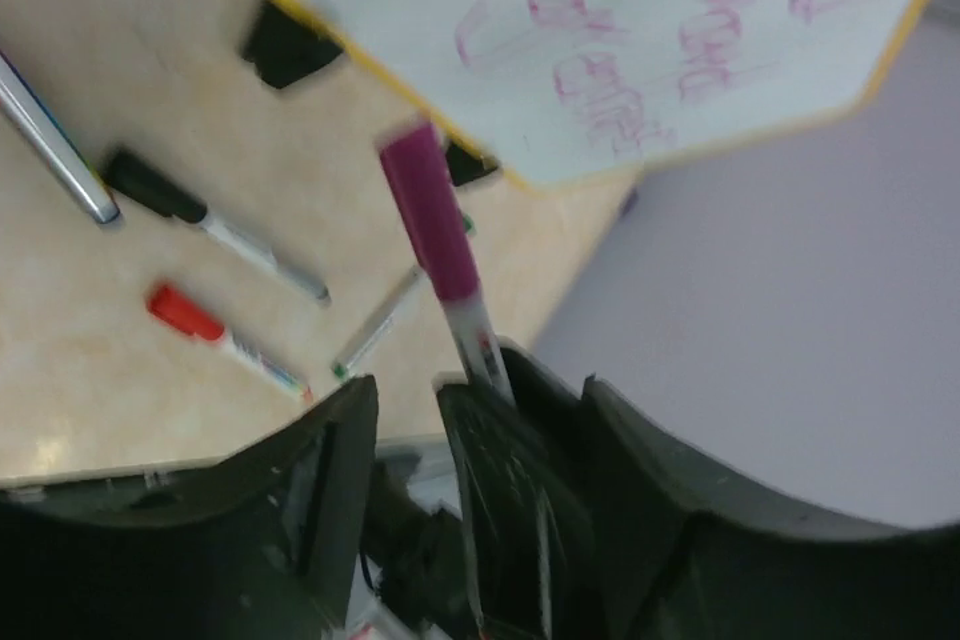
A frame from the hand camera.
Depth-wise, along the approach, the whiteboard at (582, 87) lies in front of the fingers by 0.177 meters.
The side offset from the fingertips to the whiteboard at (582, 87) works out to 0.051 meters right.
Compared with the fingertips, the marker at (79, 172) sits off to the side by 0.122 meters left.
